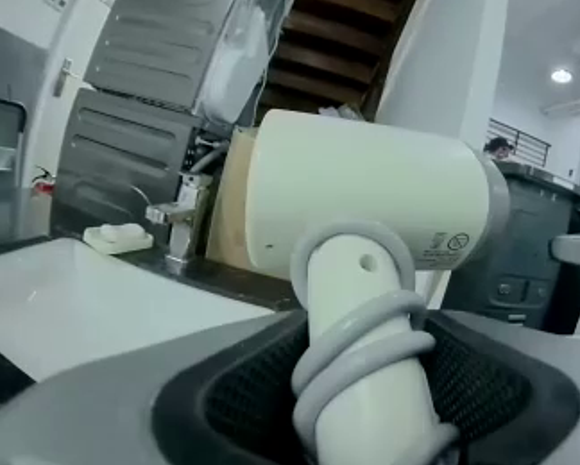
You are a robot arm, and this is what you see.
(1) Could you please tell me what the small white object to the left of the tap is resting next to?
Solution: It is resting on the dark counter beside the white sink.
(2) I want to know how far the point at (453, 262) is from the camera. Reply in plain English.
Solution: The range from the camera to the point at (453, 262) is 0.117 meters.
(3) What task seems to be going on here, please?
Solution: A gripper seems to be picking up or holding a hair dryer near a sink.
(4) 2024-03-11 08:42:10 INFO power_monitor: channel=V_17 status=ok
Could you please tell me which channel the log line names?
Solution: V_17
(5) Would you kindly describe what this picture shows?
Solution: A pale hair dryer with a grey cord wrapped around its handle is in the foreground, with a white sink, a metal tap, dark grey panels, wooden stairs and a large dark bin behind it.
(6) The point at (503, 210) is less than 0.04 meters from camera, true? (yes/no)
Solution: No.
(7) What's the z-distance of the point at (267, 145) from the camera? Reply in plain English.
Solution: The distance between the lens and the point at (267, 145) is 0.112 meters.
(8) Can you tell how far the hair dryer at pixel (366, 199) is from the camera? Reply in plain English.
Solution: Seen from the camera, the hair dryer at pixel (366, 199) lies at a depth of 0.108 meters.
